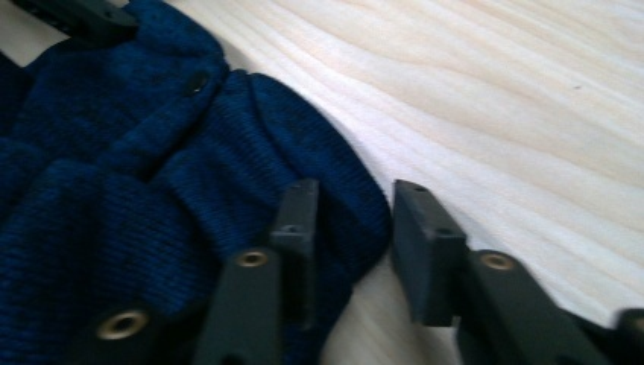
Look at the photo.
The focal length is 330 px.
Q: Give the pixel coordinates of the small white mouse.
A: I can't spot any small white mouse.
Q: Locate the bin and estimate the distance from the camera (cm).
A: No bin in view, so I can't say.
Q: camera to point <462, 165> distance pls
Report lengths in cm.
A: 11.9 cm
Q: Please tell me the depth of the garment near <154, 189> as seen from the camera. Report lengths in cm.
A: 10.0 cm
